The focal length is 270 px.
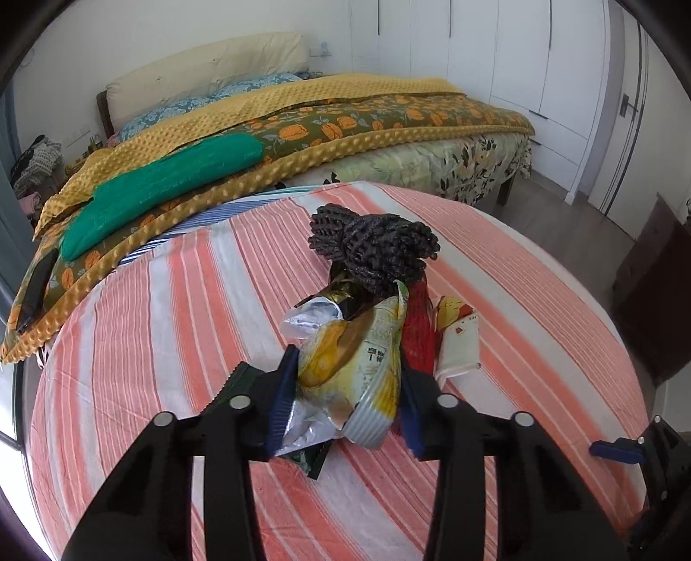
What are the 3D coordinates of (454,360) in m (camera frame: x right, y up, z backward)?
(0.058, -0.038, -0.128)

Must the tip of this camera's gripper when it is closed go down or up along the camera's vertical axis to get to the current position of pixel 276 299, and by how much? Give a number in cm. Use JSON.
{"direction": "up", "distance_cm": 2.7}

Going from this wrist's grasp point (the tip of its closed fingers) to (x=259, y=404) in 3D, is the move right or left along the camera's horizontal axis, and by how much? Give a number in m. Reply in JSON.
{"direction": "left", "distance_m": 0.028}

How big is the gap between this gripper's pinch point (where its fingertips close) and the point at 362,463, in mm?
69

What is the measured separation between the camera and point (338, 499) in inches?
4.59

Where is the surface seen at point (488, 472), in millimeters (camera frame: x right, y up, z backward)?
(91, -116, -119)

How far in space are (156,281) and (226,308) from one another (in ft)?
0.339

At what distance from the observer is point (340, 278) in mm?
190

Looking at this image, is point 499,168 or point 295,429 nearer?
point 295,429

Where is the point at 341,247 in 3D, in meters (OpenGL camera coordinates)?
(-0.002, 0.030, -0.188)

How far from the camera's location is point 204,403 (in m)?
0.153

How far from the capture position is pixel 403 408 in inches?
3.38

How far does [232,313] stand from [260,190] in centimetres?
23.7

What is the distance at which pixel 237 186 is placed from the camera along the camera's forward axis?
0.336m

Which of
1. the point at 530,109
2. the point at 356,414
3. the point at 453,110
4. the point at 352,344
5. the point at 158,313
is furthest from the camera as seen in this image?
the point at 530,109

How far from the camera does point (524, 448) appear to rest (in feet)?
0.167

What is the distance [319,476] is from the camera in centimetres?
12.6

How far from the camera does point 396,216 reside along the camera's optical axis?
151 mm

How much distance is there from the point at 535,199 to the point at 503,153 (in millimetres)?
816

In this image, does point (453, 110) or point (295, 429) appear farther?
point (453, 110)

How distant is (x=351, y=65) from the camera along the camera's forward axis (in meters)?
1.989

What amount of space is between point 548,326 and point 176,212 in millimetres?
445

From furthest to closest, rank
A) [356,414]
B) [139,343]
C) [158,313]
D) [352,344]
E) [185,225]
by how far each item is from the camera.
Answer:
[185,225], [158,313], [139,343], [352,344], [356,414]

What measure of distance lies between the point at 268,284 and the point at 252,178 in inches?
8.31

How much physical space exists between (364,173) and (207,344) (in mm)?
396

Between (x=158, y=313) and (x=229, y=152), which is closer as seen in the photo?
(x=158, y=313)

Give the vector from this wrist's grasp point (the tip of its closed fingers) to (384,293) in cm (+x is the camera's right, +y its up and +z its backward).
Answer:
(2.4, 3.2, -2.6)
